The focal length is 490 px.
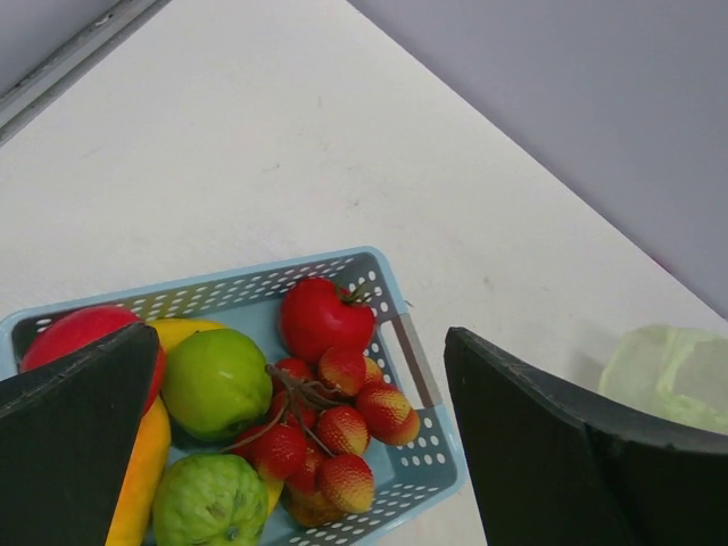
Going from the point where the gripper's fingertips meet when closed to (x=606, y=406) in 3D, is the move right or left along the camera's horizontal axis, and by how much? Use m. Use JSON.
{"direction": "right", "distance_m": 0.063}

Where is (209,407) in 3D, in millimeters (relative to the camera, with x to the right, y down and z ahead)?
(-104, 90, 319)

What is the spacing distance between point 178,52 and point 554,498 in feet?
1.780

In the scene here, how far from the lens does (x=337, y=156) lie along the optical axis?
560mm

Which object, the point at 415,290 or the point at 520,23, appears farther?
the point at 520,23

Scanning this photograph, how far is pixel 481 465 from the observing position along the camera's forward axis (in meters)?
0.119

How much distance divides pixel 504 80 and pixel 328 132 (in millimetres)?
284

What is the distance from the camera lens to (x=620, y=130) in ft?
2.289

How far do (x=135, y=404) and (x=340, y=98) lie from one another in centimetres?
53.0

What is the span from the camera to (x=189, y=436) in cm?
35.3

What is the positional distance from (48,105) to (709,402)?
2.250 feet

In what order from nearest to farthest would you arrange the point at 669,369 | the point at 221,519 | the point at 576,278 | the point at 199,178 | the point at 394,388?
1. the point at 221,519
2. the point at 394,388
3. the point at 199,178
4. the point at 669,369
5. the point at 576,278

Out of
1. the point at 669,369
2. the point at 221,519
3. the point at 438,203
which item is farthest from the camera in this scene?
the point at 438,203

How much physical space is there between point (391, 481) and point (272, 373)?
20.6 centimetres

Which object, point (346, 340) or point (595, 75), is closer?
point (346, 340)

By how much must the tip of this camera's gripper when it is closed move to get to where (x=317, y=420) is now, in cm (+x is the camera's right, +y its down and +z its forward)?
(-1.3, 8.7, 20.2)

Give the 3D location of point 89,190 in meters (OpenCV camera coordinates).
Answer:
(-0.236, -0.071, 0.400)

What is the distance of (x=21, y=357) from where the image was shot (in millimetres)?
271

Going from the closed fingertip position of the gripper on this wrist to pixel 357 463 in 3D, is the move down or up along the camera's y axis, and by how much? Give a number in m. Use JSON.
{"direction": "down", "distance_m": 0.108}

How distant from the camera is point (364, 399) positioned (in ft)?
1.186

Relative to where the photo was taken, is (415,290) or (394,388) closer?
(394,388)

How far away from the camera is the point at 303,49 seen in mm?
593

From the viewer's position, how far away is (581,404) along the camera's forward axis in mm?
90

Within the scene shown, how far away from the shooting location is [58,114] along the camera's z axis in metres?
0.409

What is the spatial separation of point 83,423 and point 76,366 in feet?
0.040

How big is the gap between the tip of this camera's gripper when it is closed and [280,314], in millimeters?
268

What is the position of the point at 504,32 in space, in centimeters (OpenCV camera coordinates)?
(17.5, -30.5, 64.4)
